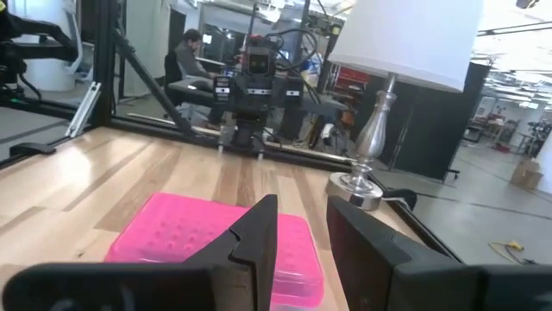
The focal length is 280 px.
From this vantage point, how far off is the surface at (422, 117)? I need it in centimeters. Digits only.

391.8

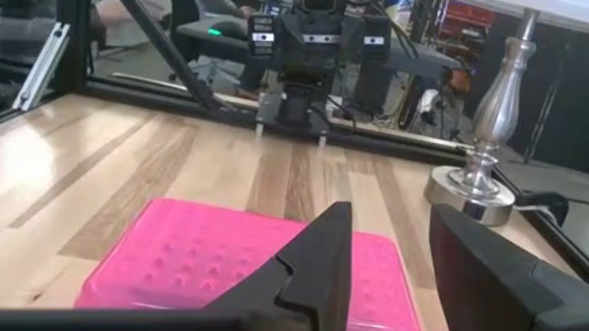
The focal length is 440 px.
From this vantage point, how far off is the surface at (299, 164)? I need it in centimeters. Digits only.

66.3

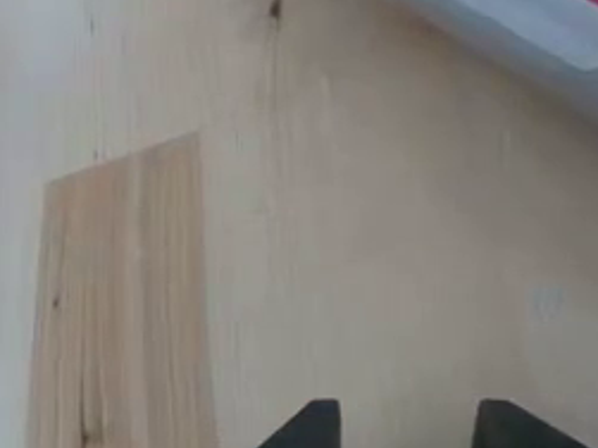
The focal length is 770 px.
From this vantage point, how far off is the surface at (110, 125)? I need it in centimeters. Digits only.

17.2

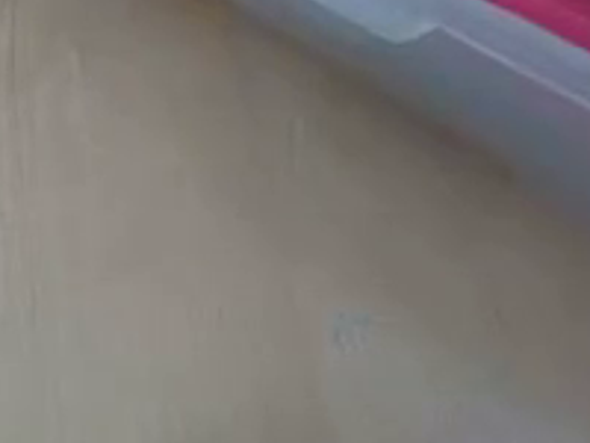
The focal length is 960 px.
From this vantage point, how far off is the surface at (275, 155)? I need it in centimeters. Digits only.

13.5

